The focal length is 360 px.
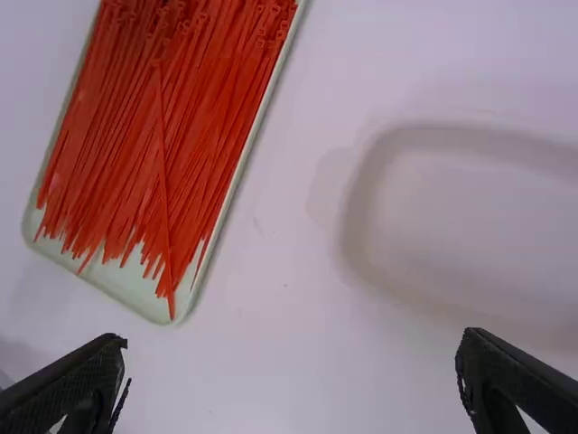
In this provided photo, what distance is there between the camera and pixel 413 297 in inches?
10.73

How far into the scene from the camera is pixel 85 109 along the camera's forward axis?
411 mm

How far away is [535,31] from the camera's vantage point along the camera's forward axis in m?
0.265

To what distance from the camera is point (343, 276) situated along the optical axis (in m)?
0.295

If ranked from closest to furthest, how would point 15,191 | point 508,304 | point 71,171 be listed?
point 508,304 → point 71,171 → point 15,191

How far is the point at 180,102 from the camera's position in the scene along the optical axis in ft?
1.180

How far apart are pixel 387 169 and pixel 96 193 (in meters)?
0.314

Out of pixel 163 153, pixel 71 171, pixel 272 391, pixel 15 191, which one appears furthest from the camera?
pixel 15 191

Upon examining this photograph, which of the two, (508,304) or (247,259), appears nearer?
(508,304)

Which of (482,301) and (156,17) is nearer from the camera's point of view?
(482,301)

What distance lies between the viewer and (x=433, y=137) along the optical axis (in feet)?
0.921

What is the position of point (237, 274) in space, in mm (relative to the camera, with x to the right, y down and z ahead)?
(-48, 49, 329)

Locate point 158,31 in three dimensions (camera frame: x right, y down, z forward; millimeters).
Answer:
(-142, -205, 378)

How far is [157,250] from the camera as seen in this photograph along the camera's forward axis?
1.176 feet

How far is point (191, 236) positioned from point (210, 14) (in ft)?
0.737

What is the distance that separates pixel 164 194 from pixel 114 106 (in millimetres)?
129

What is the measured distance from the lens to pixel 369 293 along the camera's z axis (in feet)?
0.937

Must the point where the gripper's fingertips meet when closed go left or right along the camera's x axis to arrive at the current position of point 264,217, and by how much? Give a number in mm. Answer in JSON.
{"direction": "left", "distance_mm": 25}

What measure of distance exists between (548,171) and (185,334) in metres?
0.332

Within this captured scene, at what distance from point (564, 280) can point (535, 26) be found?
189 mm

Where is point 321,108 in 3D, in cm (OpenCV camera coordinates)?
(2.8, -10.2, 31.8)

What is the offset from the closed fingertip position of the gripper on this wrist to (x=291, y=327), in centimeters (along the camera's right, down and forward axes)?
(0.0, 5.7, 21.1)

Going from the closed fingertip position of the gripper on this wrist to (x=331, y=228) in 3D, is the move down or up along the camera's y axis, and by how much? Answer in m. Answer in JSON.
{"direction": "up", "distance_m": 0.029}

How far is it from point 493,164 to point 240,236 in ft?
0.713

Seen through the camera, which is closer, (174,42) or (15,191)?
(174,42)

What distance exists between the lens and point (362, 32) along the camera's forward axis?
31.3cm

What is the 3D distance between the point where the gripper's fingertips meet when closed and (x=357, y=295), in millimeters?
204
